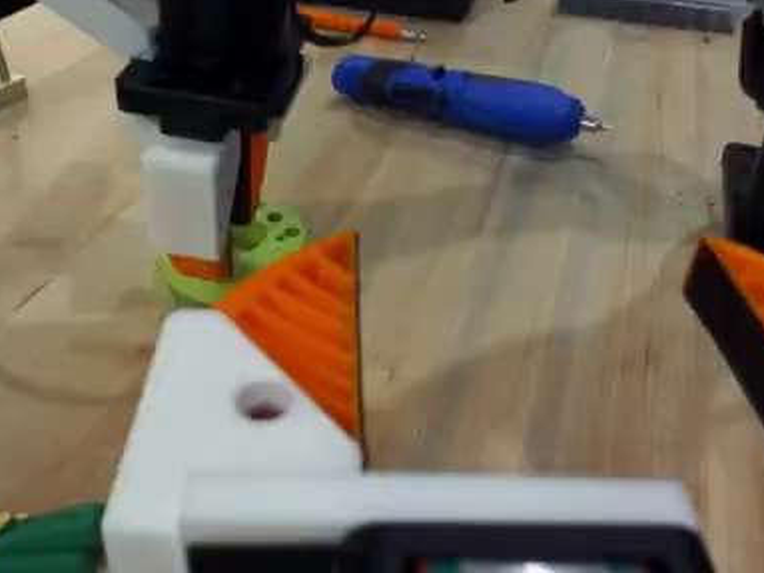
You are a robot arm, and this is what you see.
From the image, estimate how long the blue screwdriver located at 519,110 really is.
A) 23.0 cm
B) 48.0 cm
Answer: A) 23.0 cm
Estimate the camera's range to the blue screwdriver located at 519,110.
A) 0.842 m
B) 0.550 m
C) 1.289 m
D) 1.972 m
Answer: B) 0.550 m
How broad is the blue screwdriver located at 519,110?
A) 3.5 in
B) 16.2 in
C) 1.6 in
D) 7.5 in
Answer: C) 1.6 in
